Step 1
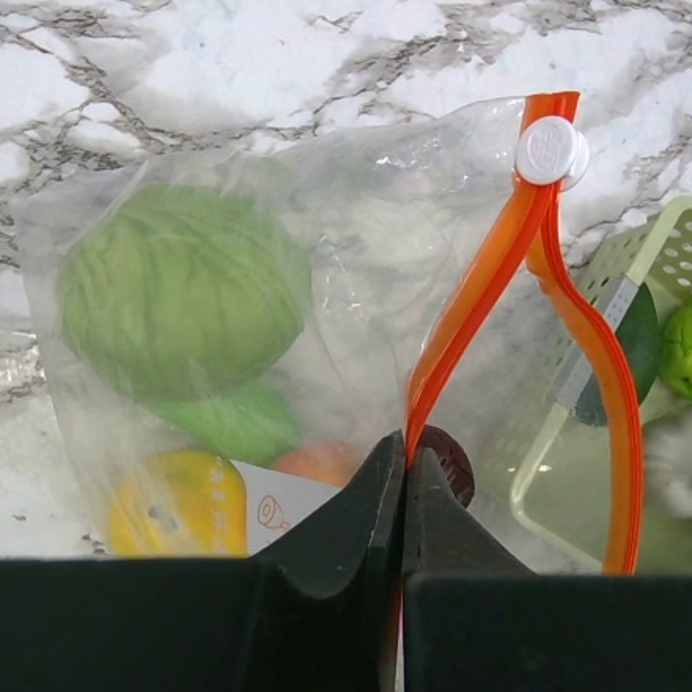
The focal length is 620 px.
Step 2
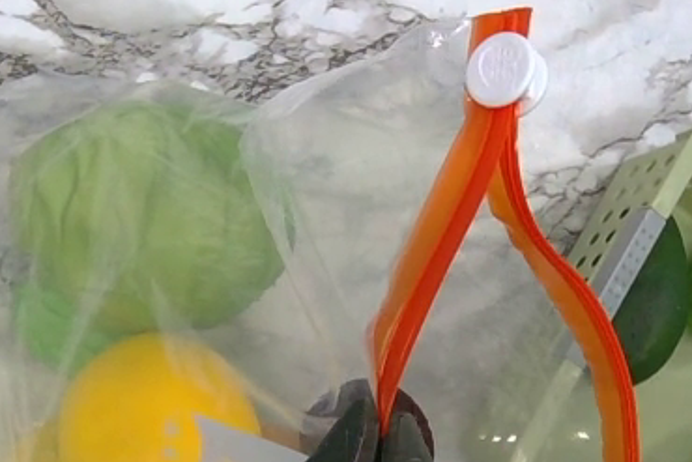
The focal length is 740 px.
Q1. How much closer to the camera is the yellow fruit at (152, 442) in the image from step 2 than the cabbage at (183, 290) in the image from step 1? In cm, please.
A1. 5.3

